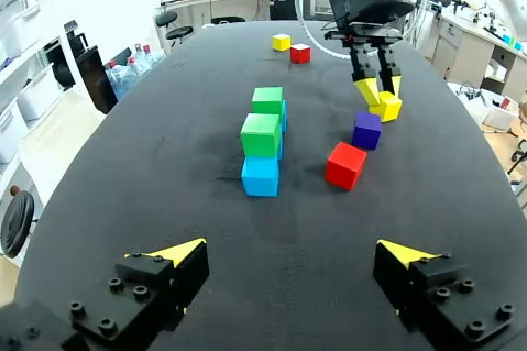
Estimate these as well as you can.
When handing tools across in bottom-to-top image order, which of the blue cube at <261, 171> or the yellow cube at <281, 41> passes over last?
The yellow cube
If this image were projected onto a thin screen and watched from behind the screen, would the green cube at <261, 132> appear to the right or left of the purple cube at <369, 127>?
Right
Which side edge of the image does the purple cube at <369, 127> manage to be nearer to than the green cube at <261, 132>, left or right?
Right
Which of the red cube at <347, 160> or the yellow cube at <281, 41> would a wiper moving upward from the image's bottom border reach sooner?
The red cube
